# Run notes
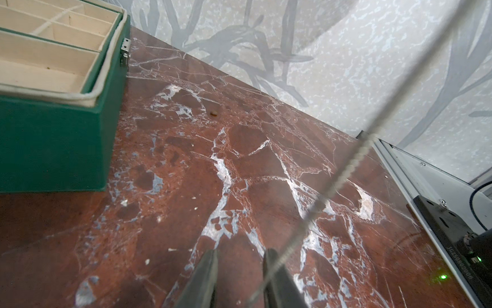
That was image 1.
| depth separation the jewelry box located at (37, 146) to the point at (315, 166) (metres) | 0.171 |
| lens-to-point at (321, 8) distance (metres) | 0.390 |
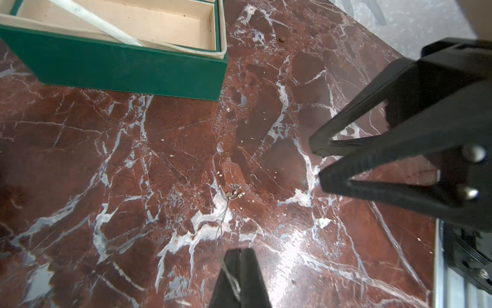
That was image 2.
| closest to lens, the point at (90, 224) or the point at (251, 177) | point at (90, 224) |
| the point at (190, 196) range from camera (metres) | 0.183 |
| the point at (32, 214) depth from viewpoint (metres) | 0.142 |
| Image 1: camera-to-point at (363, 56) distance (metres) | 0.413 |
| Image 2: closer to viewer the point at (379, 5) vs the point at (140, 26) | point at (140, 26) |
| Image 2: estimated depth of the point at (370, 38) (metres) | 0.389 |
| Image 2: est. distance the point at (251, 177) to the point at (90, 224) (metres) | 0.148 |
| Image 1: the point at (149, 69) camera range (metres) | 0.286 |
